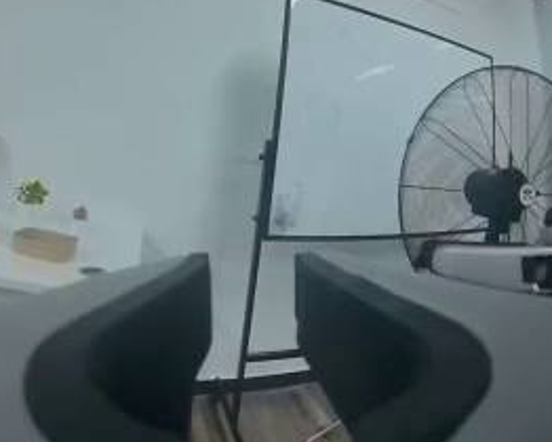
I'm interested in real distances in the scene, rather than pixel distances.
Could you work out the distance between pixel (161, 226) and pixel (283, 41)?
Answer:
~88.3 cm.
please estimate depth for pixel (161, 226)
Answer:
~128.9 cm.
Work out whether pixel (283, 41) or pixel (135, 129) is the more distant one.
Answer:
Pixel (135, 129).
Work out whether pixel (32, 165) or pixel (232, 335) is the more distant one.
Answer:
Pixel (232, 335).
